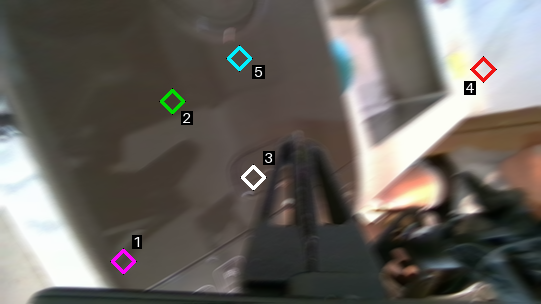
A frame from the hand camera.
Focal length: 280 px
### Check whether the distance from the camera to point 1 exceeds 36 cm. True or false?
False.

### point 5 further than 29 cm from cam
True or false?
False.

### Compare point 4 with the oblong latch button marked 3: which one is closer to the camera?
The oblong latch button marked 3.

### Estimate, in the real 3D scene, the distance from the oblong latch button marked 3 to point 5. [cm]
Around 9.7 cm.

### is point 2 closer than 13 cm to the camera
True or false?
False.

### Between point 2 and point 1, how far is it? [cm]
Around 11.2 cm.

